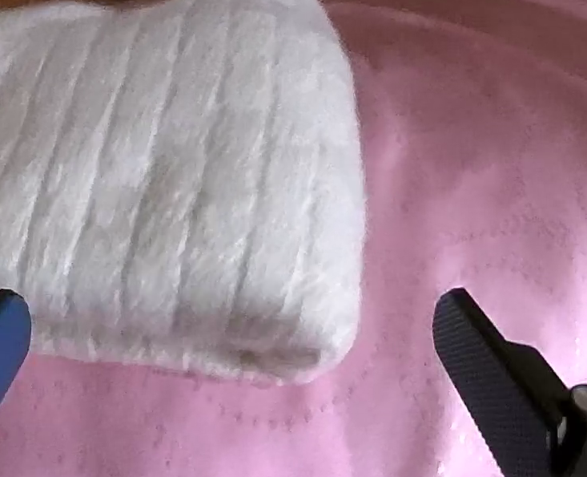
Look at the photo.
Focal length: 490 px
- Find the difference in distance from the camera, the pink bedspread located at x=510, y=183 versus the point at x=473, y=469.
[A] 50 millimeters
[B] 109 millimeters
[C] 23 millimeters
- [B] 109 millimeters
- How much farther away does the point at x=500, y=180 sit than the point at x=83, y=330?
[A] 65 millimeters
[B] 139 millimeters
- [B] 139 millimeters
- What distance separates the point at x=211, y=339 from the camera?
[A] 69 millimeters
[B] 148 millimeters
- [B] 148 millimeters
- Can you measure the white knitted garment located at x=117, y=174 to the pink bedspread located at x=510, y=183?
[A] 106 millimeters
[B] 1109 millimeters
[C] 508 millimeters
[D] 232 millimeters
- [D] 232 millimeters
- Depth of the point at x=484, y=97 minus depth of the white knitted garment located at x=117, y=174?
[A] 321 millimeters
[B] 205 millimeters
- [B] 205 millimeters
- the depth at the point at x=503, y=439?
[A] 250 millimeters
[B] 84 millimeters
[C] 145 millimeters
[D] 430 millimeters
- [B] 84 millimeters
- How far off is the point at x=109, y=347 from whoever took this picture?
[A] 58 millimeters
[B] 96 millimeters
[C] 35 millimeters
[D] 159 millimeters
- [D] 159 millimeters
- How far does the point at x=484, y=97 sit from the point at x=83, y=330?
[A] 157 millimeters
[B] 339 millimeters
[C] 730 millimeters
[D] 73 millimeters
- [B] 339 millimeters
